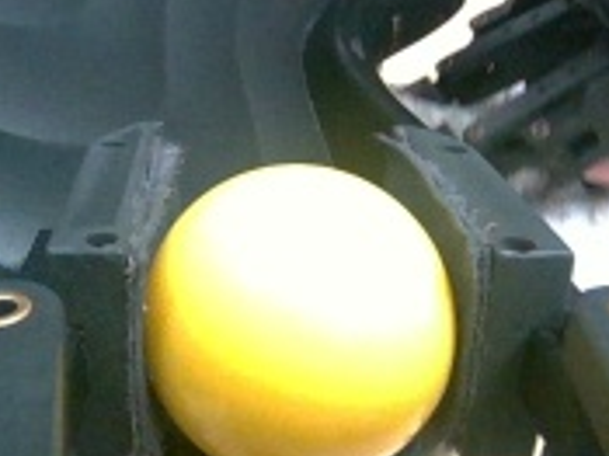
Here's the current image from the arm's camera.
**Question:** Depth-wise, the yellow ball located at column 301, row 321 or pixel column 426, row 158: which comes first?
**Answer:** The yellow ball located at column 301, row 321 is in front.

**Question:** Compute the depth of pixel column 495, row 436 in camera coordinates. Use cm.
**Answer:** Looks like 9 cm.

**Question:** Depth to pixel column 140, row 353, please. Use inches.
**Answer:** About 3 in from the camera.

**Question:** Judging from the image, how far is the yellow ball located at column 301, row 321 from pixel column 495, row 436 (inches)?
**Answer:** Best guess: 1 in.

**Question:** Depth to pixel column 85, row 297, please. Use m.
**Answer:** Roughly 0.08 m.

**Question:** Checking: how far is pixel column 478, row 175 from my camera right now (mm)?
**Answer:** 97 mm.

